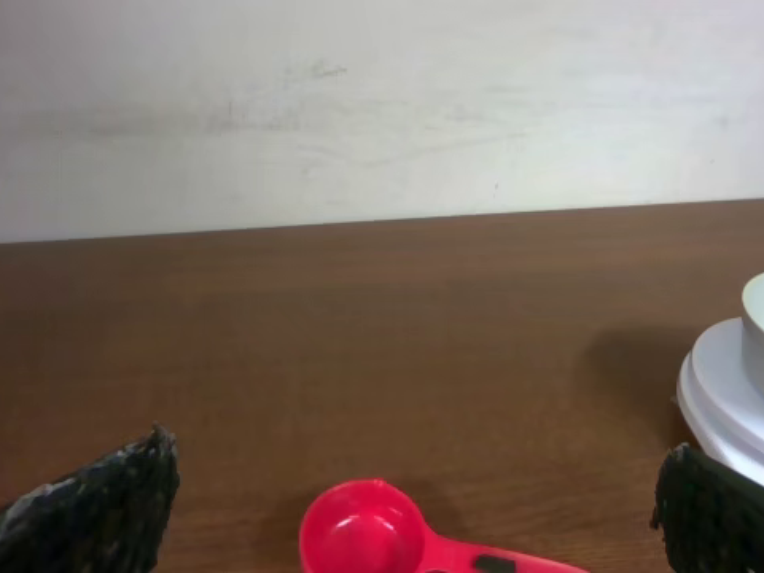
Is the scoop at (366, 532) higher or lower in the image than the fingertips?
lower
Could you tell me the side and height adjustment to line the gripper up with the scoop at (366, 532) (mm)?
29 millimetres to the left, 149 millimetres down
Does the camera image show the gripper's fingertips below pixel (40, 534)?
no
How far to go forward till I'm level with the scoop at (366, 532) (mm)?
105 millimetres
